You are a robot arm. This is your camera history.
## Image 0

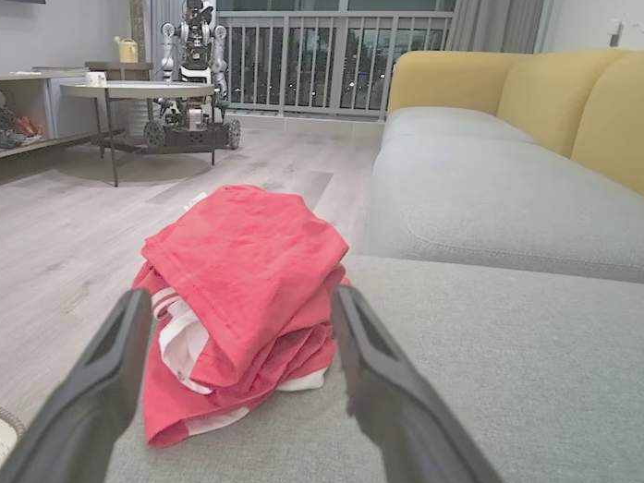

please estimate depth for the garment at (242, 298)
30.1 cm
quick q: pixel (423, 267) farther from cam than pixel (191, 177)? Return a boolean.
false
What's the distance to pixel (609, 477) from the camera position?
29.0 cm
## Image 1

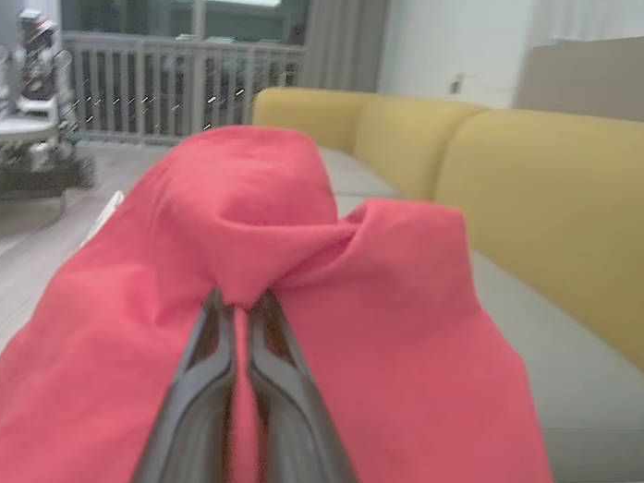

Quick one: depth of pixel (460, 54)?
224.5 cm
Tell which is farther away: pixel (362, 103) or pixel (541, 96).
pixel (362, 103)
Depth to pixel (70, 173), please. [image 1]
243.9 cm
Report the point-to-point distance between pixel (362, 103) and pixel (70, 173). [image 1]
175.2 cm
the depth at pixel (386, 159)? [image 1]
210.6 cm
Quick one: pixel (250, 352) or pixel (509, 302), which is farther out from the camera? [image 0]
pixel (509, 302)
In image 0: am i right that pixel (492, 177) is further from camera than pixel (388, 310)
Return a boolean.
true
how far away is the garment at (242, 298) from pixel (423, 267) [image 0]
31.2 cm
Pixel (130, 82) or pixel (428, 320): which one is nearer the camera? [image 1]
pixel (428, 320)
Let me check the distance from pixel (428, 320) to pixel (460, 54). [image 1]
238.4 cm
